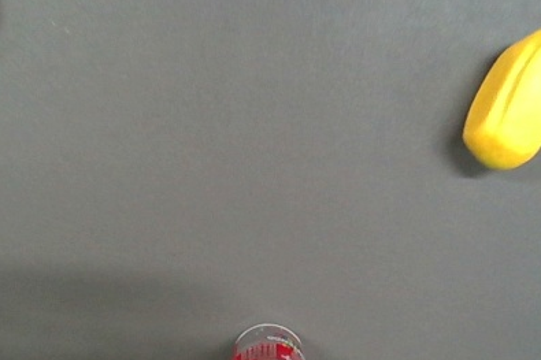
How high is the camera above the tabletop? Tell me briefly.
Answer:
The lens's height over the tabletop is 35.7 centimetres.
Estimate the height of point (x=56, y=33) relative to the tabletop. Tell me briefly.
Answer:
Point (x=56, y=33) is 0.0 centimetres above the tabletop.
